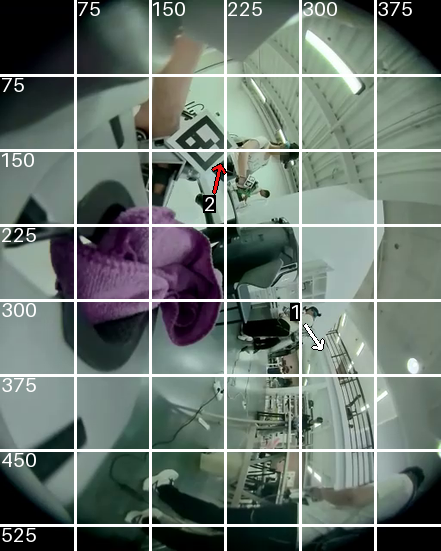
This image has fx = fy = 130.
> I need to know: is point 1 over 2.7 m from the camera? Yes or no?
yes
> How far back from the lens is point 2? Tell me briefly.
Looks like 0.92 m.
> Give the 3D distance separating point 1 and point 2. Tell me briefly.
It's about 5.61 m.
